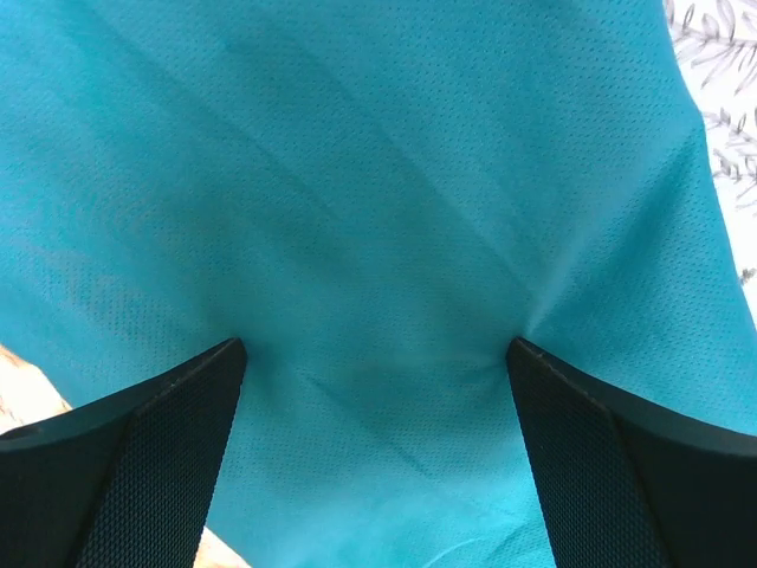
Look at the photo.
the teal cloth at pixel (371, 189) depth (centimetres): 12.0
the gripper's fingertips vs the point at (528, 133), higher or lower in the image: lower
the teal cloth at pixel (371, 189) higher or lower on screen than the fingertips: higher
